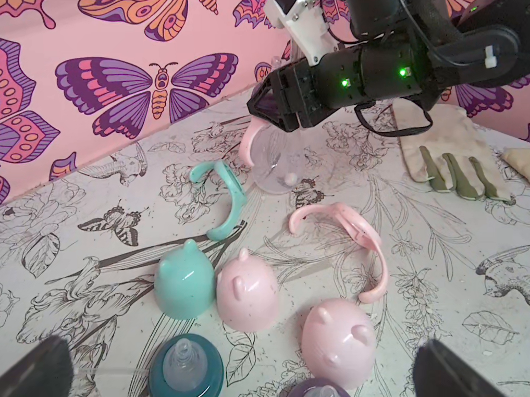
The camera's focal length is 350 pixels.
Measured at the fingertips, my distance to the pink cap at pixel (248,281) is 259 mm.
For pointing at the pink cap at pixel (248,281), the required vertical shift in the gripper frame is down.
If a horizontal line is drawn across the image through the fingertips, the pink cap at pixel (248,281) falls above it.
